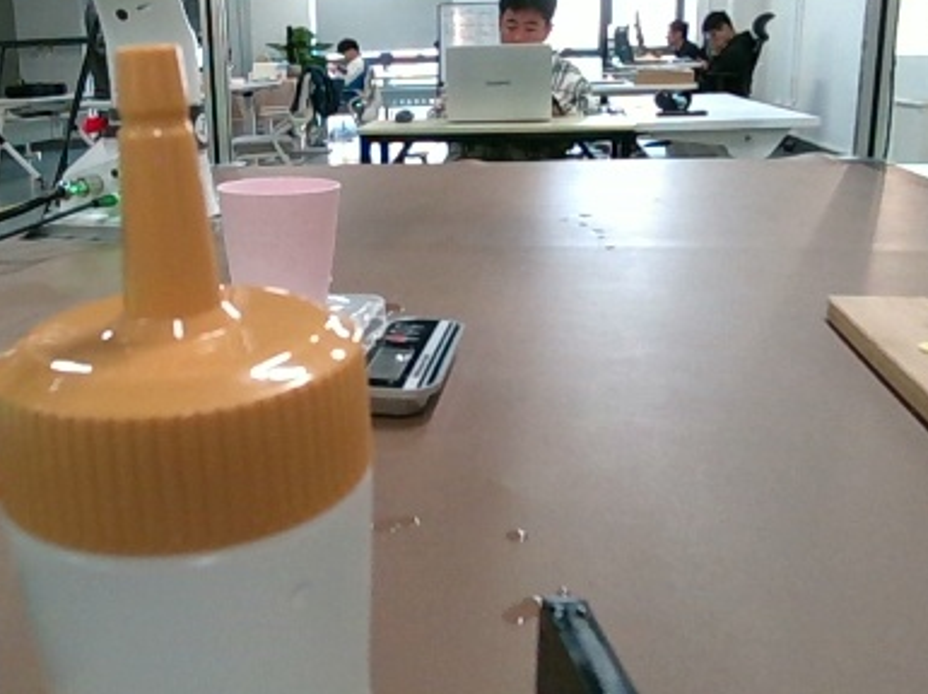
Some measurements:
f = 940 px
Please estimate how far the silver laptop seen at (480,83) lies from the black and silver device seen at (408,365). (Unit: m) 2.284 metres
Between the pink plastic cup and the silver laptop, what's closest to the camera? The pink plastic cup
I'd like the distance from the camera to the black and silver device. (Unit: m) 0.547 metres
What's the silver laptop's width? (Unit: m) 0.213 metres
